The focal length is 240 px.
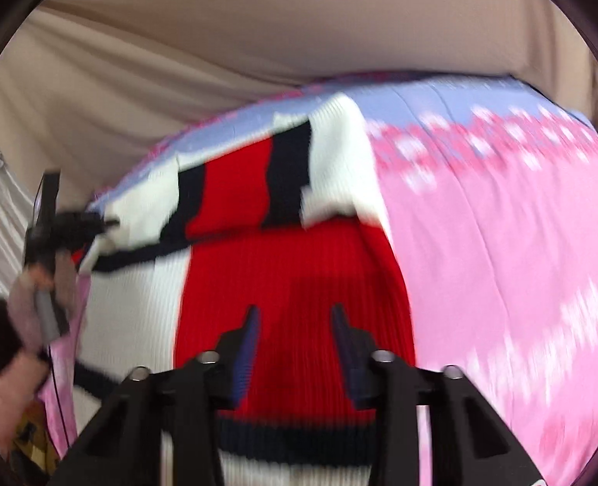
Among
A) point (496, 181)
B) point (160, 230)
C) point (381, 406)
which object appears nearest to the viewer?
point (381, 406)

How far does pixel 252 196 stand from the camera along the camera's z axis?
0.813 feet

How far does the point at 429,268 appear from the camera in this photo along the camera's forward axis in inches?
6.59

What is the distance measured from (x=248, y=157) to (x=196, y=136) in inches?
9.65

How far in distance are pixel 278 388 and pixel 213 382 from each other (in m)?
0.094

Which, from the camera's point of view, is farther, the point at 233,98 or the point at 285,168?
the point at 233,98

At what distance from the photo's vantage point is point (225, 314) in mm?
187

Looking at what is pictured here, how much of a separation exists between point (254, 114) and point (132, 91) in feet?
0.969

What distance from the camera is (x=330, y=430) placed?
0.390ft

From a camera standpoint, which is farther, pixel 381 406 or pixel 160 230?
pixel 160 230

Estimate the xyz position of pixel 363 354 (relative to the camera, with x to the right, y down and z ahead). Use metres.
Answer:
(0.024, 0.042, 0.081)

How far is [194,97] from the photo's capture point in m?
0.409

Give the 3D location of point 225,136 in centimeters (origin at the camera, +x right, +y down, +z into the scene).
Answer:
(-12.4, -18.2, 36.8)

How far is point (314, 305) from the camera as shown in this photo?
0.170 m

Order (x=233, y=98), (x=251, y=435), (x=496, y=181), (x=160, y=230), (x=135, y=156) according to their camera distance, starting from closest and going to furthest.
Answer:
(x=251, y=435) < (x=496, y=181) < (x=160, y=230) < (x=233, y=98) < (x=135, y=156)

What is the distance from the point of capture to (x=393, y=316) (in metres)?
0.147

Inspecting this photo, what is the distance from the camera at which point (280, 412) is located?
134mm

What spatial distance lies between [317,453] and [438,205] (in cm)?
22.4

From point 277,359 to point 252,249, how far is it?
3.91 inches

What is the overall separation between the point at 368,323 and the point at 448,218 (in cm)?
12.0

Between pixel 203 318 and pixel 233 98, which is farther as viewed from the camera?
pixel 233 98

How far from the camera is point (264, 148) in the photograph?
0.911ft

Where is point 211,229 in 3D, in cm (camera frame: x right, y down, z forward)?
(-9.3, -1.5, 24.5)
